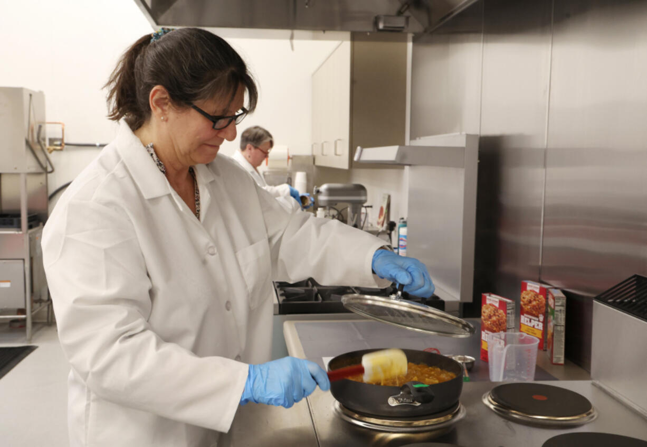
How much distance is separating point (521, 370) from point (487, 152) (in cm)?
81

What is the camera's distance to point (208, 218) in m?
1.28

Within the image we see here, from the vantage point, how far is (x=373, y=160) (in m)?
1.82

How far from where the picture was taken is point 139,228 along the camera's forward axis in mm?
1057

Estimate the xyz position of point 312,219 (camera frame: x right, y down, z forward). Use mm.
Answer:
(-29, -11, 1508)

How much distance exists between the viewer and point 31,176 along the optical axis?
4.78 metres

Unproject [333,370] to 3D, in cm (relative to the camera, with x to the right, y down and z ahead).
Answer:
(2, 28, 107)

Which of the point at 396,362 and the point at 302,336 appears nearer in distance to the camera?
the point at 396,362

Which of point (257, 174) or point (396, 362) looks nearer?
point (396, 362)

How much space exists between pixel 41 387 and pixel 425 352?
3.00 metres

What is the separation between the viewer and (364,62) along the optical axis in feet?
10.6

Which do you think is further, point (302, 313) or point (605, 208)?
point (302, 313)

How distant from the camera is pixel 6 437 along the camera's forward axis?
277 centimetres

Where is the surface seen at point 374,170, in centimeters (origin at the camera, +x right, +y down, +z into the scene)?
(39, -40, 425)

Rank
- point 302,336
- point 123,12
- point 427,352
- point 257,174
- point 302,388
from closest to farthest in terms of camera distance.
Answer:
point 302,388, point 427,352, point 302,336, point 257,174, point 123,12

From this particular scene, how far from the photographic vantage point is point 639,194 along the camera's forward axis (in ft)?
3.88

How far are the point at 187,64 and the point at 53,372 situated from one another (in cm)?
315

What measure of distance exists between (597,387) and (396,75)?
7.82 feet

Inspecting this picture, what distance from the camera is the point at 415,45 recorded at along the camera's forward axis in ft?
8.56

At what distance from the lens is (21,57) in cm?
507

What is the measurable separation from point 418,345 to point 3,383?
291 cm

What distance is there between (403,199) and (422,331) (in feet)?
7.93

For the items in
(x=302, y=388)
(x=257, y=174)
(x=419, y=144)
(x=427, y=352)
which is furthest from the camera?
(x=257, y=174)
